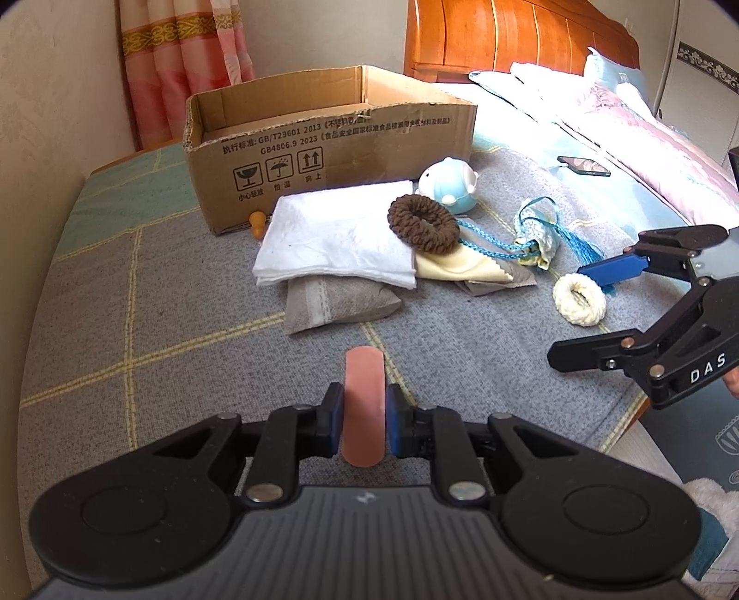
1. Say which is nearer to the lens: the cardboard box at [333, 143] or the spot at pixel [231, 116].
Looks like the cardboard box at [333, 143].
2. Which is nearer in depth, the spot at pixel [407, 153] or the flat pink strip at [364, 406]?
Pretty sure it's the flat pink strip at [364, 406].
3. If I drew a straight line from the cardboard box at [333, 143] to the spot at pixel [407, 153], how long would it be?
Roughly 7.0 cm in a straight line.
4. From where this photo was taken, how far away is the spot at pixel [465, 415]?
16.2 cm, roughly.
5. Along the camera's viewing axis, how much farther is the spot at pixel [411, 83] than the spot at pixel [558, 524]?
I'd say 28.9 cm.
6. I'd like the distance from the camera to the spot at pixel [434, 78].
Around 104.2 cm.
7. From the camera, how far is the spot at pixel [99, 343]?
It's roughly 18.0 cm from the lens.
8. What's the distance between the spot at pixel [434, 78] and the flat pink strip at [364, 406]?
About 129.5 cm.
